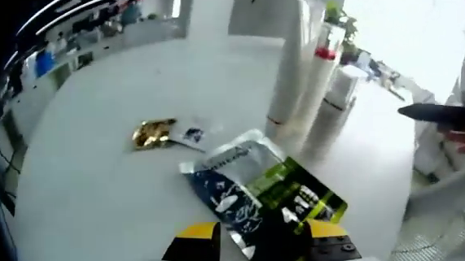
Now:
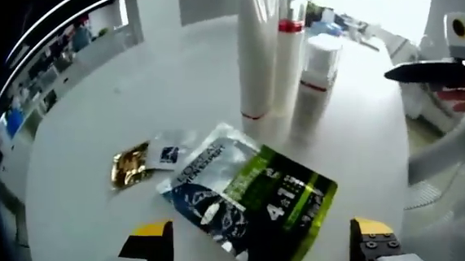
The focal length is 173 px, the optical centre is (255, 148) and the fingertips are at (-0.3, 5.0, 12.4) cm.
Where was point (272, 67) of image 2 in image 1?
[302, 84]
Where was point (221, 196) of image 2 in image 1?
[241, 189]
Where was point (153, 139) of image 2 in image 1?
[182, 119]
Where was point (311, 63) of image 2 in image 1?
[335, 86]
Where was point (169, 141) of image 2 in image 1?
[197, 125]
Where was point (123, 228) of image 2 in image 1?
[134, 188]
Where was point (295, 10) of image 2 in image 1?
[331, 42]
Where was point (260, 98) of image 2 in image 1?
[287, 107]
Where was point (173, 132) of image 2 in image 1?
[202, 119]
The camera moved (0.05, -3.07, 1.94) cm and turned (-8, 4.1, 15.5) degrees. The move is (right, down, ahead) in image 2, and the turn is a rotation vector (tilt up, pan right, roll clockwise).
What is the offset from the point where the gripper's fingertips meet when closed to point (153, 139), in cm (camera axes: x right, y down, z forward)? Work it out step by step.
Same point in image 1: (182, 119)
Lens distortion: significant, but it mostly cancels in the depth
Corrected for the turn = (182, 119) rotated by (8, -4.1, -15.5) degrees = (156, 116)
Parallax in y = 116 - 139 = -23 px
Pixels from centre = 116 - 148 = -32 px
Depth = (focal length · move down - pixels from centre · move ahead) / parallax = (173 · (-3.07) - (-32) · 1.94) / (-23) = (-531.11 - (-62.08)) / (-23) = -469.03 / (-23) = 20.4 cm
Right of the camera ≈ -13.8 cm
Down from the camera ≈ -1.3 cm
Offset = (right, down, depth) - fingertips = (-13.8, -1.3, 20.4) - (-0.3, 5.0, 12.4) = (-13.5, -6.3, 8.0) cm
Between the fingers? no
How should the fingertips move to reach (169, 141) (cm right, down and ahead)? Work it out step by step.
Same point in image 1: (197, 125)
Lens distortion: small
Corrected for the turn = (197, 125) rotated by (8, -4.1, -15.5) degrees = (174, 118)
Parallax in y = 118 - 141 = -23 px
Pixels from centre = 118 - 148 = -30 px
Depth = (focal length · move down - pixels from centre · move ahead) / parallax = (173 · (-3.07) - (-30) · 1.94) / (-23) = (-531.11 - (-58.2)) / (-23) = -472.91 / (-23) = 20.6 cm
Right of the camera ≈ -11.2 cm
Down from the camera ≈ -0.9 cm
Offset = (right, down, depth) - fingertips = (-11.2, -0.9, 20.6) - (-0.3, 5.0, 12.4) = (-10.9, -5.9, 8.2) cm
Between the fingers? no
